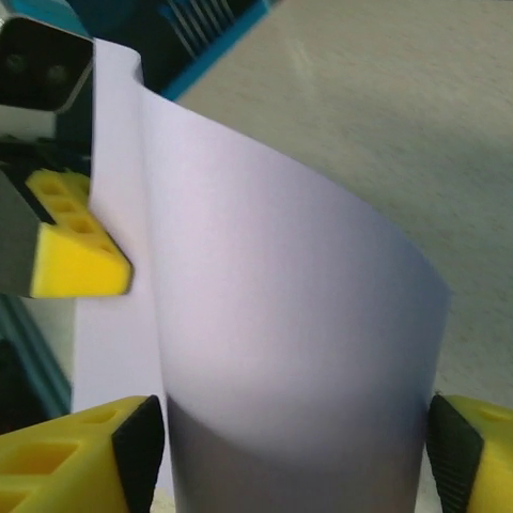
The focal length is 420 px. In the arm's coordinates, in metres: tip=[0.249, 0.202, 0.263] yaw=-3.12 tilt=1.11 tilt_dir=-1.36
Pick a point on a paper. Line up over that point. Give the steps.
Paper: at (290, 341)
Where the gripper would land: (294, 416)
Gap right in the image ≈ 0.008 m
Gap up in the image ≈ 0.007 m
Image right, in the arm's axes = (cos(yaw), sin(yaw)) = (cos(-3.12), sin(-3.12)) = (-1.000, -0.022)
Image up, in the arm's axes = (-sin(yaw), cos(yaw)) = (0.022, -1.000)
Move = gap right × image right + gap up × image up = 0.008 × (-1.000, -0.022) + 0.007 × (0.022, -1.000) = (-0.008, -0.007) m
Target = tip + move = (0.249, 0.202) + (-0.008, -0.007) = (0.241, 0.195) m
Length of the move = √((-0.008)² + (-0.007)²) = 0.011 m
Lined up to begin with (within 0.02 m)? 0.011 < 0.02, so yes
